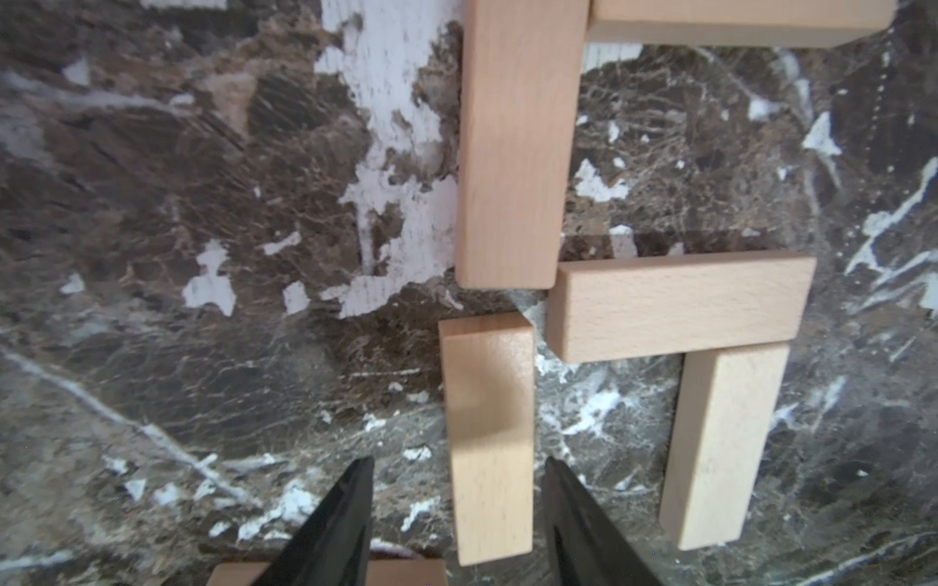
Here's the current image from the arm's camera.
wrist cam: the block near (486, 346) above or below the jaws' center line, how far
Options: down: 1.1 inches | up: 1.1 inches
up: 1.1 inches
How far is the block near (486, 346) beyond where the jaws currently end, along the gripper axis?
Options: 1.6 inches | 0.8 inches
0.8 inches
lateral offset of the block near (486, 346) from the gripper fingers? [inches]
Right: 0.3 inches.
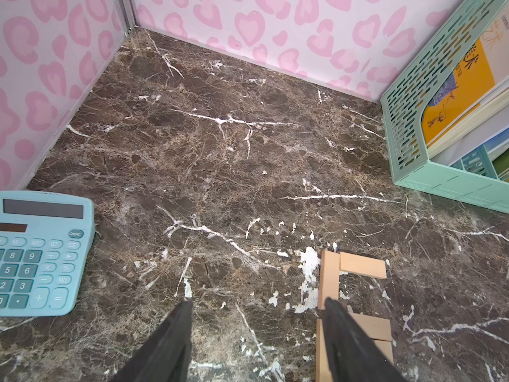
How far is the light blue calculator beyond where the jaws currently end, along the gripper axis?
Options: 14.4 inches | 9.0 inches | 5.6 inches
5.6 inches
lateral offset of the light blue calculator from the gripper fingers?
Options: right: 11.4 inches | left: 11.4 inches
left: 11.4 inches
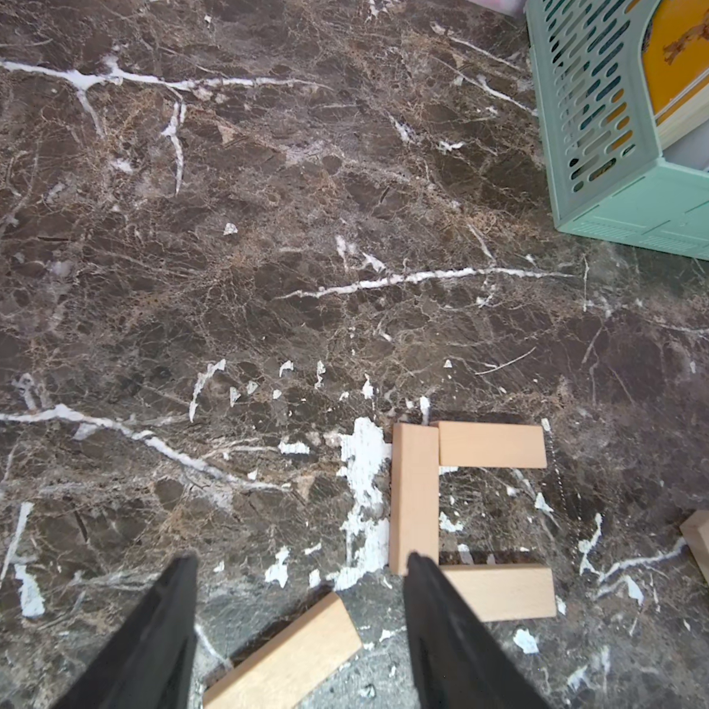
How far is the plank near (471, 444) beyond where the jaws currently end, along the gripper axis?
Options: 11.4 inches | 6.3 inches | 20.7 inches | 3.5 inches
6.3 inches
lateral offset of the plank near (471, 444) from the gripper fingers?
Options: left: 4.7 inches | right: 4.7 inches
right: 4.7 inches
